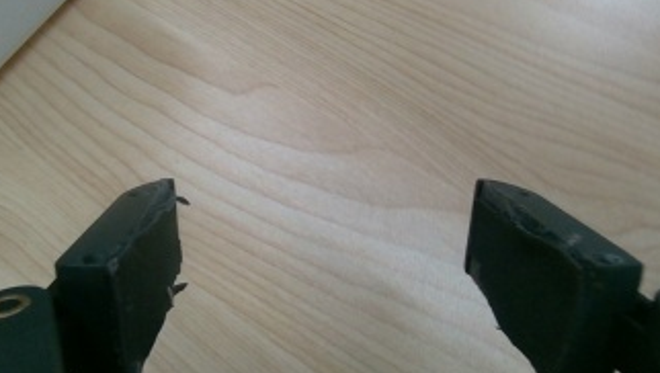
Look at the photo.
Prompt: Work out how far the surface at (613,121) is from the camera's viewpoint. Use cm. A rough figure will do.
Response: Roughly 19cm from the viewpoint.

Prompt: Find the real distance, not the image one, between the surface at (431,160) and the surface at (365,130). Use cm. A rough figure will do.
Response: Approximately 3cm.

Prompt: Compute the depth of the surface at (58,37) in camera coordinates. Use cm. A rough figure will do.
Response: Roughly 20cm.

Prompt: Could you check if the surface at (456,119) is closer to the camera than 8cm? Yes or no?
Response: No.

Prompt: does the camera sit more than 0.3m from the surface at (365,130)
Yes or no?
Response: No.

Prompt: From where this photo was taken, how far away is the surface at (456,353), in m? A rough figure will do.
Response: About 0.16m.

